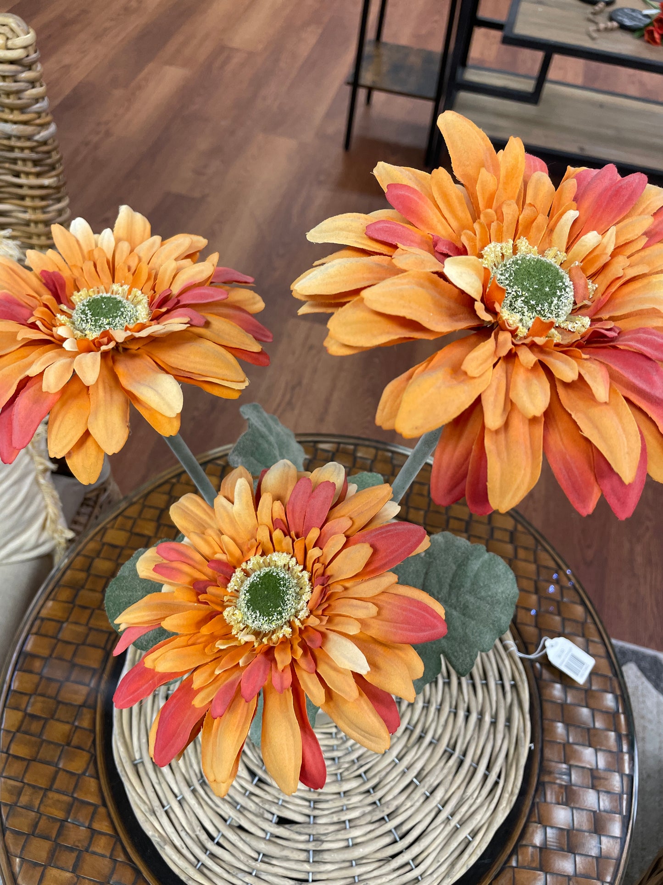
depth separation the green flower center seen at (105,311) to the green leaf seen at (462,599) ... 9.2 centimetres.
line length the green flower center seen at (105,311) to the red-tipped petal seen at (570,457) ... 19.4 centimetres.
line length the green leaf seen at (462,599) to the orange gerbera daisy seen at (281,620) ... 13.2 centimetres.
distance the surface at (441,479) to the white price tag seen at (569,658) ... 29.9 centimetres.
